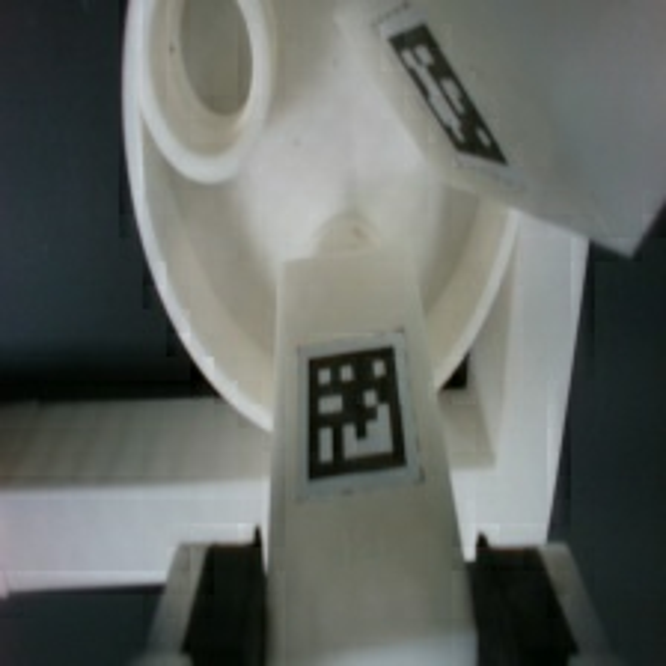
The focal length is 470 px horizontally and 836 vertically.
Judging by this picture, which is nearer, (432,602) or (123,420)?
(432,602)

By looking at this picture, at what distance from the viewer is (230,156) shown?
0.113 metres

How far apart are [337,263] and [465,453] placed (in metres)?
0.059

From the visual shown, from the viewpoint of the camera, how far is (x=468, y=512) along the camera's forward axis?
0.147 m

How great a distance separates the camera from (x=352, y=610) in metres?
0.065

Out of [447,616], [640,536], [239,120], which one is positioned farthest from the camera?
[640,536]

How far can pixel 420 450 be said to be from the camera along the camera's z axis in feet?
0.248

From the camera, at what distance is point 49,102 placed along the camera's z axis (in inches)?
5.48

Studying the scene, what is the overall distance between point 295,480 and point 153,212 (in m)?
0.064

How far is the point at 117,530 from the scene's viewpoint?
5.50 inches

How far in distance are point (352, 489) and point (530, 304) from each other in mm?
81

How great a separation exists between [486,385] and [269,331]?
0.227 ft

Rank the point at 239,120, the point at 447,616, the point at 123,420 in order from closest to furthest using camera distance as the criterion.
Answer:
the point at 447,616, the point at 239,120, the point at 123,420

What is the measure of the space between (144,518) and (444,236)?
0.101 m

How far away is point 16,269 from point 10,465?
0.035m

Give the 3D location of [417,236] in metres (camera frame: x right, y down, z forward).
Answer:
(0.024, -0.015, 0.141)

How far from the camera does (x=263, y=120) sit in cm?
11.4

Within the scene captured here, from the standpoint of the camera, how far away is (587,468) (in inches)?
7.16

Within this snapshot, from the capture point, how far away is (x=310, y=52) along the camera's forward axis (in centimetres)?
13.1

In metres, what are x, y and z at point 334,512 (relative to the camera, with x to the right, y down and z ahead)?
(0.000, 0.016, 0.072)

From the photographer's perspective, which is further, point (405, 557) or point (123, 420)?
point (123, 420)

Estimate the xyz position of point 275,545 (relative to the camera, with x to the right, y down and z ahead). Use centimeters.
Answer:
(-0.9, 1.8, 7.0)

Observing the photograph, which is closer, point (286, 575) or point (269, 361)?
point (286, 575)
